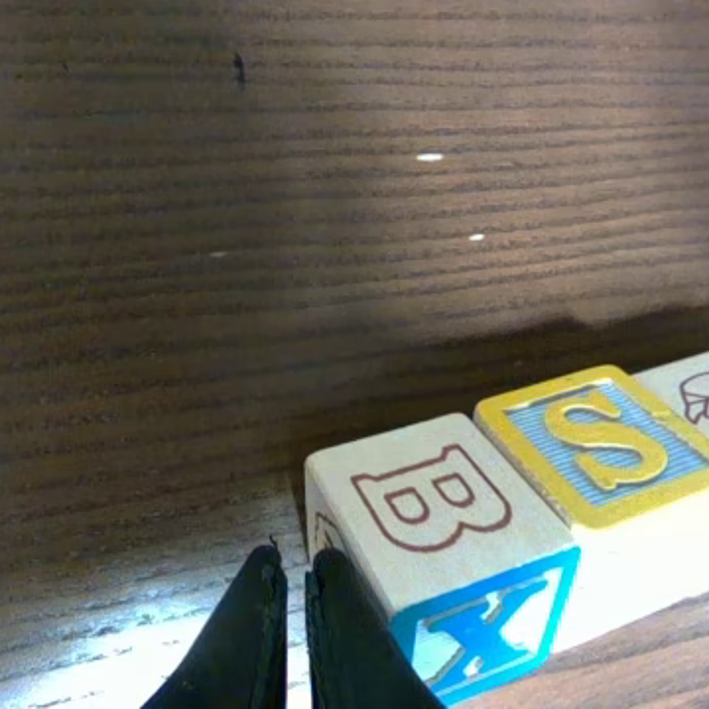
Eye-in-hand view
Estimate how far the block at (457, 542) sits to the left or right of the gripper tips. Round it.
Right by 2cm
